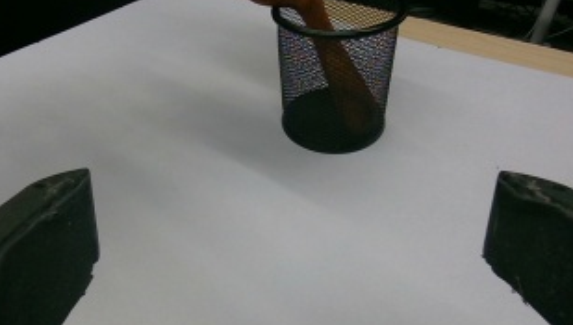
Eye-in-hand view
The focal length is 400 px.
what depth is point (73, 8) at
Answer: In camera coordinates, point (73, 8) has a depth of 72.3 centimeters.
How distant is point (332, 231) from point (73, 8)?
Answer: The estimated distance from point (332, 231) to point (73, 8) is 71.9 centimeters.
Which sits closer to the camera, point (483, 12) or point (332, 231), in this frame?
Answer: Between point (483, 12) and point (332, 231), the one closer to the camera is point (332, 231).
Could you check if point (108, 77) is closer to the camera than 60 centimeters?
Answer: yes
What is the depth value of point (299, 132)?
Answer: Looking through the camera, point (299, 132) is about 30.7 centimeters away.
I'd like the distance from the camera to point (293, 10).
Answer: The camera's distance to point (293, 10) comes out to 28.5 centimeters.
